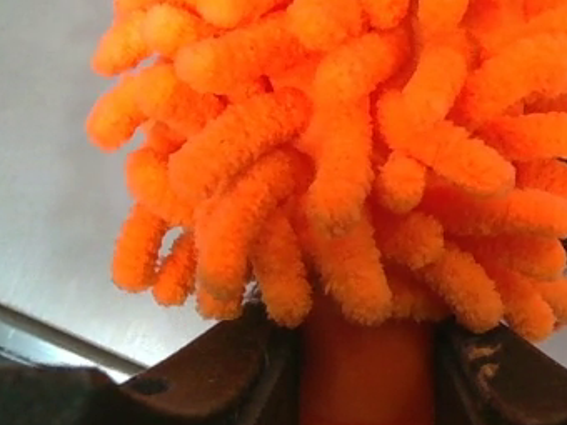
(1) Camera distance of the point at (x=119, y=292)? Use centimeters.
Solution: 26.9 cm
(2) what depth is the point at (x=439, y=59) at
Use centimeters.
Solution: 9.0 cm
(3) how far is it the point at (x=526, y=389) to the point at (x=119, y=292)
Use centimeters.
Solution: 21.6 cm
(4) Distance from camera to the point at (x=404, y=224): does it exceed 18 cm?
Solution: no
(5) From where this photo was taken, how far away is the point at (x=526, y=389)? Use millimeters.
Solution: 74 mm
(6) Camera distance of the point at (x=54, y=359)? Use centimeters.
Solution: 27.2 cm
